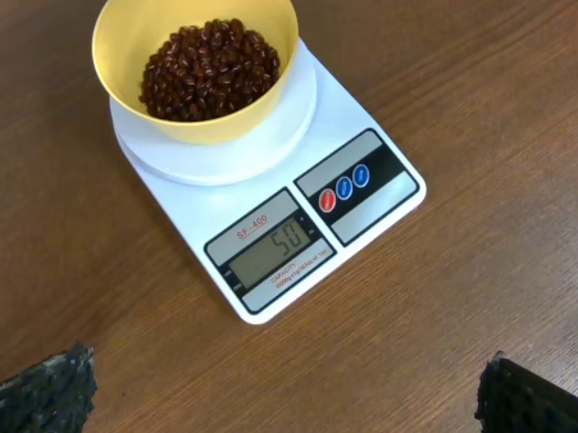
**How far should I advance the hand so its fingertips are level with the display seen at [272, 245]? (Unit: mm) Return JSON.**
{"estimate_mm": 168}

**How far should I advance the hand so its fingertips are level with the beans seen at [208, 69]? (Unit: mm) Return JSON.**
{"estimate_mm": 217}

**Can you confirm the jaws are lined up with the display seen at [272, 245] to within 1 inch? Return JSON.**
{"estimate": false}

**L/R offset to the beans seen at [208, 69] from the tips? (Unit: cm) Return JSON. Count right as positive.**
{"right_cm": -5.5}

